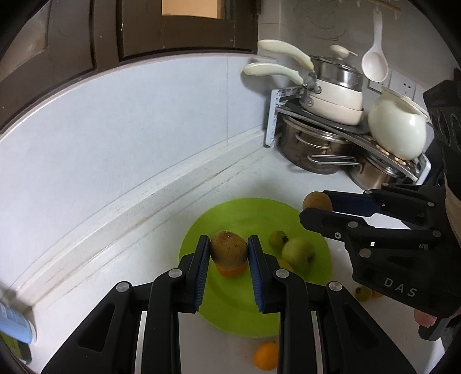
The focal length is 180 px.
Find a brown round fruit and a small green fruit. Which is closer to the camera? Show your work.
Brown round fruit: pixel (228, 248), depth ≈ 10.7 cm
Small green fruit: pixel (277, 239), depth ≈ 23.8 cm
Comparison: 10.7 < 23.8
Closer to the camera: brown round fruit
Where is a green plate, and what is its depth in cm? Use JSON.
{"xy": [229, 307], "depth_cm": 18.7}
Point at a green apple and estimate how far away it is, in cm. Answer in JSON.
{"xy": [298, 252], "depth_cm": 20.1}
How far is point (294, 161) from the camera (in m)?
0.411
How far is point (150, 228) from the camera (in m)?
0.282
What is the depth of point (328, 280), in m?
0.196
